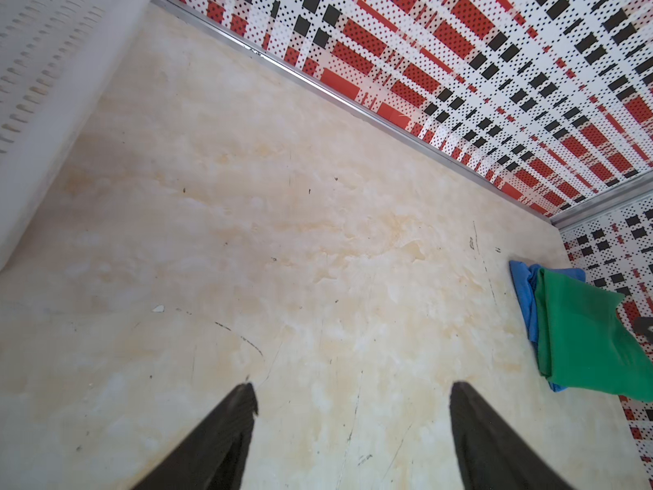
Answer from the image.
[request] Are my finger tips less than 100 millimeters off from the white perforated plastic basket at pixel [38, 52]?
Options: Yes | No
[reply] No
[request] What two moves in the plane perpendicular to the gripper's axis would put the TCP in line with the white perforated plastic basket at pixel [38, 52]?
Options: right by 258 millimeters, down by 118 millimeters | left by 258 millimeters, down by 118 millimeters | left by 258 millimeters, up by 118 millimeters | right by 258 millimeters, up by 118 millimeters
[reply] left by 258 millimeters, up by 118 millimeters
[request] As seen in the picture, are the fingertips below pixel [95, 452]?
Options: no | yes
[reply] no
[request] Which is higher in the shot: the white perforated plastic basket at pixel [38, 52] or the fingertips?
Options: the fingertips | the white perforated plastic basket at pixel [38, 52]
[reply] the white perforated plastic basket at pixel [38, 52]
